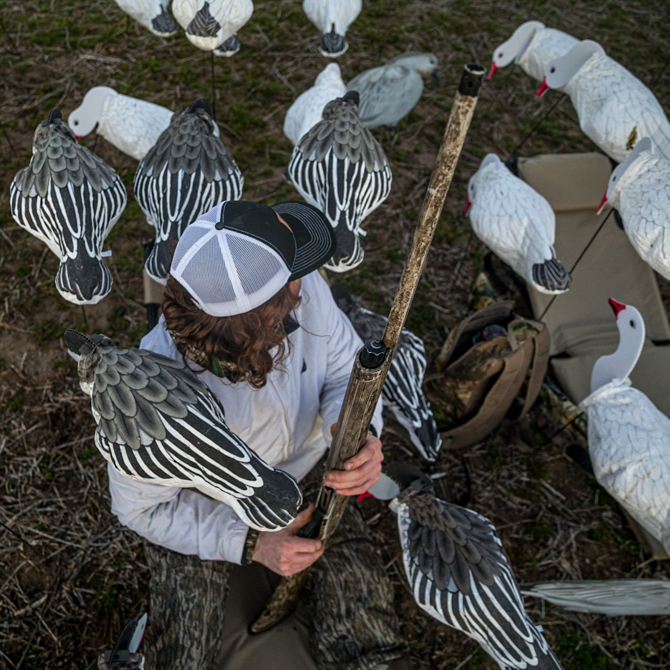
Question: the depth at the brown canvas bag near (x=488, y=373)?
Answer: The brown canvas bag near (x=488, y=373) sits about 194 centimetres away.

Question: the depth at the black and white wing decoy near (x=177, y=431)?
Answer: The black and white wing decoy near (x=177, y=431) sits about 119 centimetres away.

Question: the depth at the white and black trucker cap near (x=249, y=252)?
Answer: The white and black trucker cap near (x=249, y=252) sits about 127 centimetres away.

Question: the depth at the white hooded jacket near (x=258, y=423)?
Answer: The white hooded jacket near (x=258, y=423) sits about 150 centimetres away.

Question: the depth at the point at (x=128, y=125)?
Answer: The point at (x=128, y=125) sits about 212 centimetres away.

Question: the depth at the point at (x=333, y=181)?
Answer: The point at (x=333, y=181) sits about 175 centimetres away.

